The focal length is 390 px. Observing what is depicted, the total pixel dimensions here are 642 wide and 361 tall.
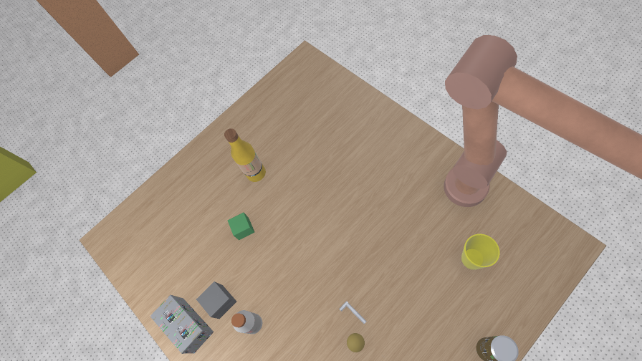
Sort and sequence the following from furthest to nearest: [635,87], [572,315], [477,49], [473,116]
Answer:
1. [635,87]
2. [572,315]
3. [473,116]
4. [477,49]

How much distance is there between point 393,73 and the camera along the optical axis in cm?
237.4

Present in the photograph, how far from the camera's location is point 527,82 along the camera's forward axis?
668 millimetres

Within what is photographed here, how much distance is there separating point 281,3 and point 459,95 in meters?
2.34

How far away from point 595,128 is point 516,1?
2212mm

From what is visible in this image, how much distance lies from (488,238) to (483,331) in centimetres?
21.9

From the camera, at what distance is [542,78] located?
7.329 feet

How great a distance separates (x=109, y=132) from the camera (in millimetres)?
2458

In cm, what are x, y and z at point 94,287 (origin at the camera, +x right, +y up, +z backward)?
(-119.3, -56.3, -206.6)

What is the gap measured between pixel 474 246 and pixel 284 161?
0.58 m

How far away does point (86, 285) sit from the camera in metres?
2.08

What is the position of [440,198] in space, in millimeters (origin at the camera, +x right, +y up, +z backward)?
(325, -50, -1071)

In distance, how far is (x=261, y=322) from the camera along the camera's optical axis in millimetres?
994

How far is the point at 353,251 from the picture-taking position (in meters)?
1.04

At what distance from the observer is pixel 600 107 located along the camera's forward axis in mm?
2121

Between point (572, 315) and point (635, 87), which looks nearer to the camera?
point (572, 315)

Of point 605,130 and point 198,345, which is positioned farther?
point 198,345

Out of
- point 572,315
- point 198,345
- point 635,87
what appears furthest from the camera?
point 635,87

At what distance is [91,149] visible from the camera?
2425 millimetres

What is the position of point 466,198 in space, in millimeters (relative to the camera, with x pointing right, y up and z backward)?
(381, -48, -1026)

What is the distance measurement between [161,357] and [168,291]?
1051mm

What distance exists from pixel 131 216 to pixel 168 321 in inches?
14.58
